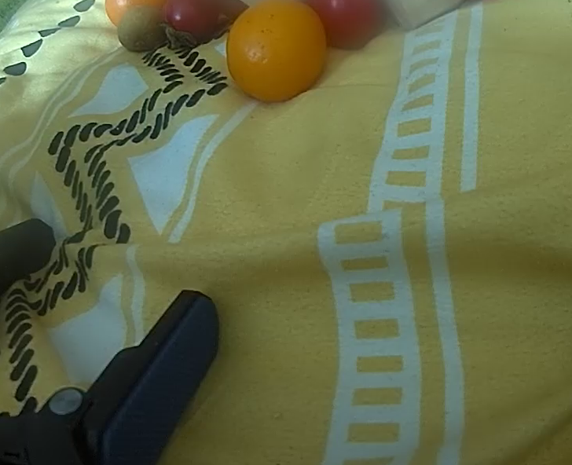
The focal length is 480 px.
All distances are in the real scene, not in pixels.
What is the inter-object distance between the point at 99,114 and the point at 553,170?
170mm

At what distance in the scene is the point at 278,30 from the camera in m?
0.153

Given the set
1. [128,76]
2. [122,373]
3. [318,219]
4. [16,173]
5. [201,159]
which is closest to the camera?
[122,373]

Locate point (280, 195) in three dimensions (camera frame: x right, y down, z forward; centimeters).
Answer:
(-0.2, -1.0, 13.3)

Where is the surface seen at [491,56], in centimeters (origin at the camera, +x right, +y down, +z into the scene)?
(6.0, -5.3, 12.8)

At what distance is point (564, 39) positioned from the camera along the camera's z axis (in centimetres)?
11.9

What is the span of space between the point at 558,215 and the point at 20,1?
1.448 feet

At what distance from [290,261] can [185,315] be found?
30 mm

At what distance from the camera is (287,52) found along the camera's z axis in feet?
0.502

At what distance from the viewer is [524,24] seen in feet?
0.424

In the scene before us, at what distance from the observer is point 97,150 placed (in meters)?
0.172

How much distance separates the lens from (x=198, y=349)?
105 millimetres

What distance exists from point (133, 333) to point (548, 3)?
0.163 m

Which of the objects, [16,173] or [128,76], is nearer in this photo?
[16,173]

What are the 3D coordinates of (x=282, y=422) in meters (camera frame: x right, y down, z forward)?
(-0.003, 0.041, 0.099)

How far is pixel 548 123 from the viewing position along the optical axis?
0.110 metres

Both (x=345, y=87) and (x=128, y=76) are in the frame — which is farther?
(x=128, y=76)

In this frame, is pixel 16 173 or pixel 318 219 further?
pixel 16 173

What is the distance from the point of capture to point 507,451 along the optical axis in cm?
8.3

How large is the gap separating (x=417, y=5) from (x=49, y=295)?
0.524 ft

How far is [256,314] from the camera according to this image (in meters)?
0.115

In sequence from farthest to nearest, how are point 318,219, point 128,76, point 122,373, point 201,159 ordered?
point 128,76, point 201,159, point 318,219, point 122,373

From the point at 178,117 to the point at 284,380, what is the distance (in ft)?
0.334
